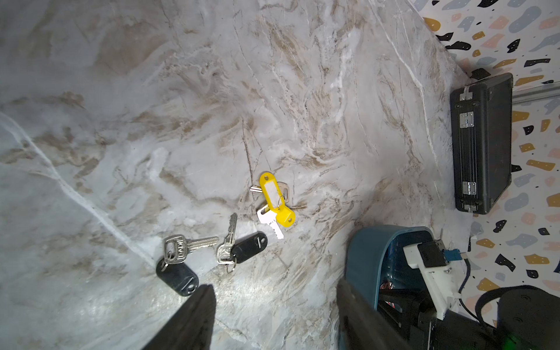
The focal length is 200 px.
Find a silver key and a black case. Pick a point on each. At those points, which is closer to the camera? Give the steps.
Silver key: at (224, 249), depth ≈ 22.3 cm
Black case: at (481, 102), depth ≈ 43.6 cm
Compare the depths: 22.3 < 43.6
Closer to the camera: silver key
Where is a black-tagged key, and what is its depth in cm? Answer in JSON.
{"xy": [178, 276], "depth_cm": 19.8}
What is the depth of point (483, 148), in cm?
45.7
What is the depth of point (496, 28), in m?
0.42
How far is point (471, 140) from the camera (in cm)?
46.7
